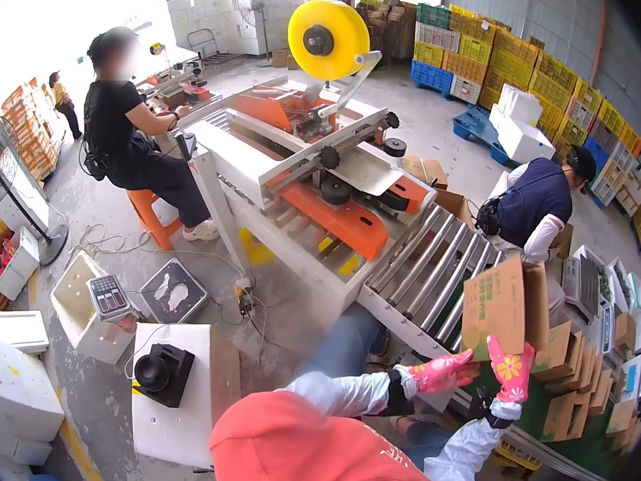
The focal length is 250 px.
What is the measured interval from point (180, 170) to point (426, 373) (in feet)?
3.728

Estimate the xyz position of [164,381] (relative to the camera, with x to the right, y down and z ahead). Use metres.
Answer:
(-0.423, 0.391, 0.517)

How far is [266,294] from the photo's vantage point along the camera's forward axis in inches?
47.25

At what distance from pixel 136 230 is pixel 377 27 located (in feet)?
12.015

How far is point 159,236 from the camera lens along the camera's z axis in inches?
46.93

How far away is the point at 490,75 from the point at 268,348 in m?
3.422

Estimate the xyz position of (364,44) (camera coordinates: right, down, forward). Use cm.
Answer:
(9.7, -39.9, 39.8)

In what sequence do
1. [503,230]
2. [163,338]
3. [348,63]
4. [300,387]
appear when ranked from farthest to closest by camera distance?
[503,230], [163,338], [348,63], [300,387]

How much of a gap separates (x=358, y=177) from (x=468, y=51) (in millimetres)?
2766

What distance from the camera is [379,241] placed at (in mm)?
639

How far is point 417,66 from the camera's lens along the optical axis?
238.4cm

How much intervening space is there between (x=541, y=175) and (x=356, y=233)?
1011 millimetres

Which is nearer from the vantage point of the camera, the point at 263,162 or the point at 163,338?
the point at 263,162

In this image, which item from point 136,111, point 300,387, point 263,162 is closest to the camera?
point 300,387

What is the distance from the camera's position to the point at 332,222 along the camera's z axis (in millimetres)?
667

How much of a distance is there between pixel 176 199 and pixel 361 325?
1007 millimetres

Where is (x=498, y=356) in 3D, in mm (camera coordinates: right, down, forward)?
(306, 194, 318)

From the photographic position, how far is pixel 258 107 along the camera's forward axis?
2.346 feet

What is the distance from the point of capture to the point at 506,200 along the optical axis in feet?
3.207

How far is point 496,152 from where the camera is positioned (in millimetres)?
1773

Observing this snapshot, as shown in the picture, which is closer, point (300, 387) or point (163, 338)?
point (300, 387)

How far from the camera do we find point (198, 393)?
0.592 meters

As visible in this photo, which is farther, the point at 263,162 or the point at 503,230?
the point at 503,230
